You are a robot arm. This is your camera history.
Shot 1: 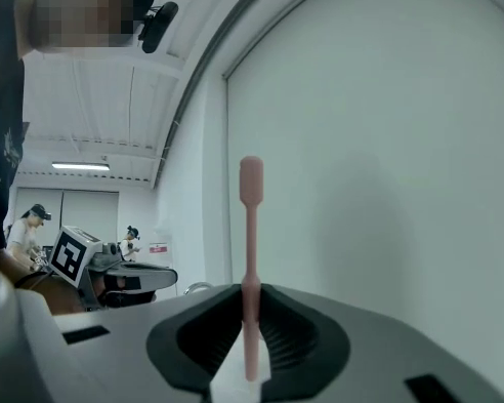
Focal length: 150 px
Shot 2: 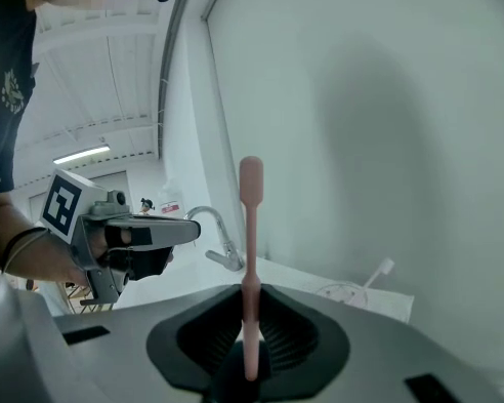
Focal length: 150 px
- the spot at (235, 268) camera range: 51.6 cm
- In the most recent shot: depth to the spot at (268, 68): 47.7 cm
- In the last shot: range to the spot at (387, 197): 27.8 cm
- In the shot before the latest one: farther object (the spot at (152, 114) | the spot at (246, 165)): the spot at (152, 114)
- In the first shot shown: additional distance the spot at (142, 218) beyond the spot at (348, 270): 324.5 cm
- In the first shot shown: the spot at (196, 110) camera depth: 117.4 cm
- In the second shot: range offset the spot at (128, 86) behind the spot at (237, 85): 82.4 cm
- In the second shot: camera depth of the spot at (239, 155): 76.1 cm
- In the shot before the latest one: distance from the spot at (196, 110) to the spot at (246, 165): 140.1 cm
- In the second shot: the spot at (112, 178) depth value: 335.7 cm
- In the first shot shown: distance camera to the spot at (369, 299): 31.0 cm
